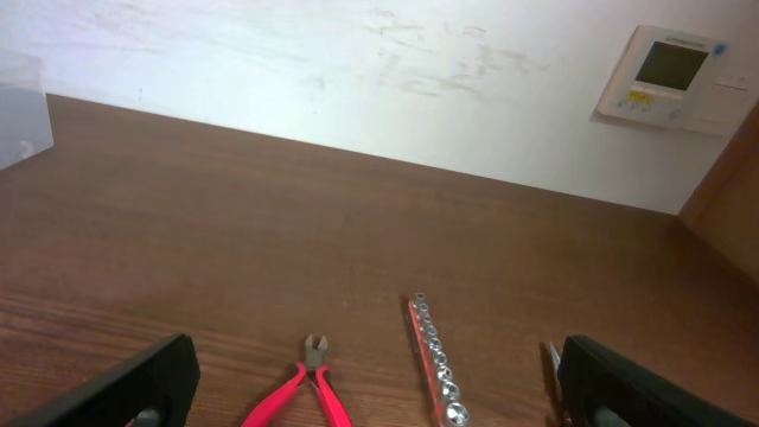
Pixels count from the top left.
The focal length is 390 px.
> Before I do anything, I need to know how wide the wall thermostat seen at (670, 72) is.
57 millimeters
